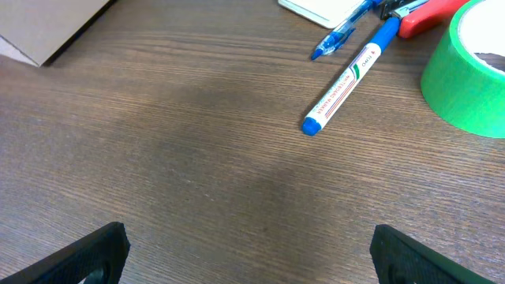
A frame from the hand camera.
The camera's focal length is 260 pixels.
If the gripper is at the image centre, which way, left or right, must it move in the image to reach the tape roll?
right
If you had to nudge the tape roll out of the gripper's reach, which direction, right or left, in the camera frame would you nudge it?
right
